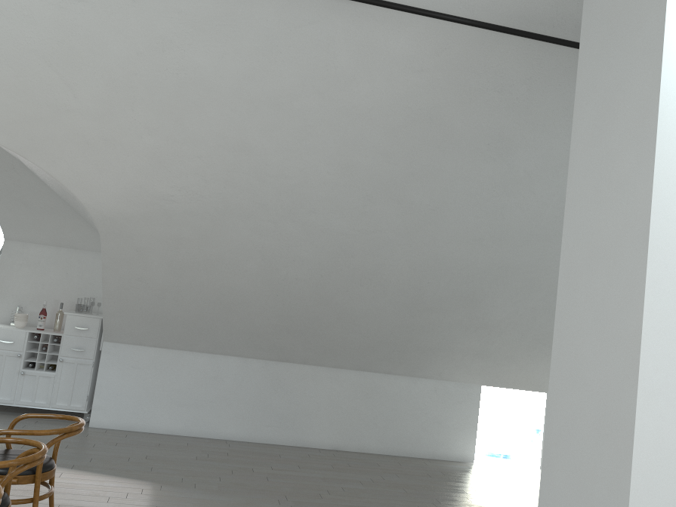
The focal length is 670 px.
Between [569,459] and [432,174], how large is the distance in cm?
273

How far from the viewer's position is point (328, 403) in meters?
7.70

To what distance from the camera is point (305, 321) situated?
7.01 meters

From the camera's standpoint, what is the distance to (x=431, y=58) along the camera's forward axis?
4575 millimetres

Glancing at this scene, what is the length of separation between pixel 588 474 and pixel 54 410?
5.99 metres

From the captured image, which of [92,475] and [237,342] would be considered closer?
[92,475]

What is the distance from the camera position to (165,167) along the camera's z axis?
5301 mm

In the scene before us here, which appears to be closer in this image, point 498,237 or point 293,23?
point 293,23

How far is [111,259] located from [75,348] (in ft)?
5.69

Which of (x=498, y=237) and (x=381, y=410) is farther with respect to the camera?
(x=381, y=410)

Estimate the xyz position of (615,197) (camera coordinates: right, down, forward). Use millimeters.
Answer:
(1300, -264, 3148)

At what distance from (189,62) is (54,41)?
893 millimetres

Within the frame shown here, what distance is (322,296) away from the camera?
668 cm

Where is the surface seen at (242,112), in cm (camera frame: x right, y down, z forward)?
(-71, -105, 489)

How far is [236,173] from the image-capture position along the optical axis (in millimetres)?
5376

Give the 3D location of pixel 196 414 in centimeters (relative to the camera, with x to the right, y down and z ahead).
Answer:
(-155, 177, 740)

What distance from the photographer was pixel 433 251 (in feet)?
20.2

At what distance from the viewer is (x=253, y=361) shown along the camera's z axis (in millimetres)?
7553

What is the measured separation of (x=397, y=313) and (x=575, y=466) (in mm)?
3779

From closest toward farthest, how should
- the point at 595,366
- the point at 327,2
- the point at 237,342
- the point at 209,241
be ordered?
the point at 595,366
the point at 327,2
the point at 209,241
the point at 237,342

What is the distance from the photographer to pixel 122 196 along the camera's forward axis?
5548 millimetres

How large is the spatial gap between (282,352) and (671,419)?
199 inches

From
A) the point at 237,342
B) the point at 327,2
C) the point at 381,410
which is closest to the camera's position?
the point at 327,2
